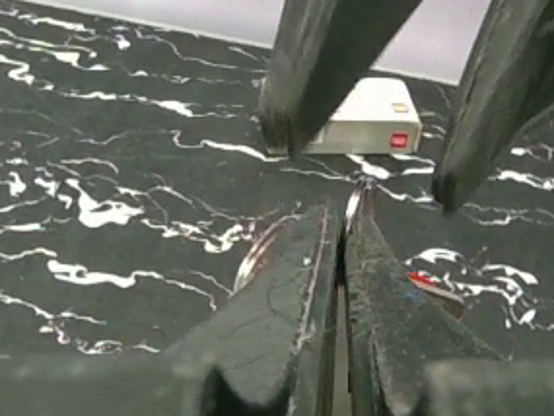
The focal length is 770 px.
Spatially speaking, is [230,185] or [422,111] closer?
[230,185]

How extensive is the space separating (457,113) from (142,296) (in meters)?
0.35

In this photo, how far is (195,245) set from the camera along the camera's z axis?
0.49 meters

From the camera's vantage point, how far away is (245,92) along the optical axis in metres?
0.62

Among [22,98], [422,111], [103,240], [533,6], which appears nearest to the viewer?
[533,6]

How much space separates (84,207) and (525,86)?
40.2cm

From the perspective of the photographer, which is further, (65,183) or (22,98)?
(22,98)

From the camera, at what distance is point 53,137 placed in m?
0.56

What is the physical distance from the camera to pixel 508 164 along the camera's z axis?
1.912 feet

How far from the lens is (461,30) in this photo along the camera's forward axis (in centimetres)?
68.3

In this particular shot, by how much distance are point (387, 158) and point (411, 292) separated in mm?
479

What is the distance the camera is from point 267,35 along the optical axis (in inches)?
28.45

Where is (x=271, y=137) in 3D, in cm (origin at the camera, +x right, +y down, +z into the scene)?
(-0.1, -1.4, 15.4)

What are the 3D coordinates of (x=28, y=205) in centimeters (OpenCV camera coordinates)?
(-15.8, -0.3, 50.4)

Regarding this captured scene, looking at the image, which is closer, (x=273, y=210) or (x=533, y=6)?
(x=533, y=6)

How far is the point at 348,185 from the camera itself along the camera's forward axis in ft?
1.80

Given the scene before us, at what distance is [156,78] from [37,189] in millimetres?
152

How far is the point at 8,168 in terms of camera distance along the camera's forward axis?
1.731ft

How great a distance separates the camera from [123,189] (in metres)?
0.52

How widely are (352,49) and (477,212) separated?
39.6 centimetres

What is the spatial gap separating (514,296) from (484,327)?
0.04m

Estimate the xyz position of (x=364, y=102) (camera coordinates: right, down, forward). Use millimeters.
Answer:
(66, -80, 570)

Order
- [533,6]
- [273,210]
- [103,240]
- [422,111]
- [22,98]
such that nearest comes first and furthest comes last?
[533,6]
[103,240]
[273,210]
[22,98]
[422,111]
